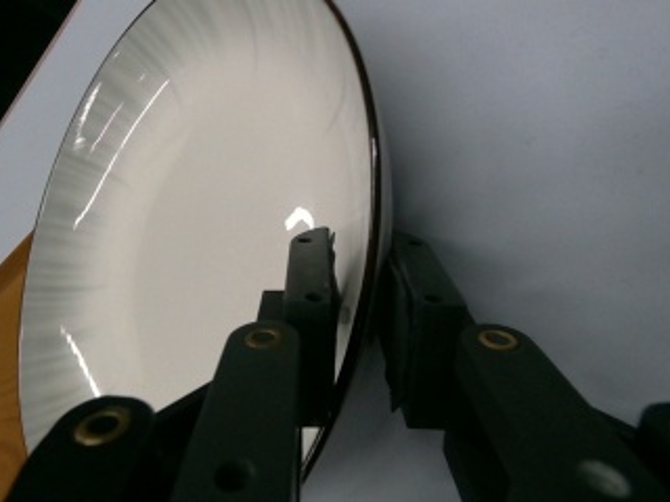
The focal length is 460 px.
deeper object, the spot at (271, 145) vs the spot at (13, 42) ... The spot at (13, 42).
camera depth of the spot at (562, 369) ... 9.9 cm.
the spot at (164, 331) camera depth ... 17.7 cm.
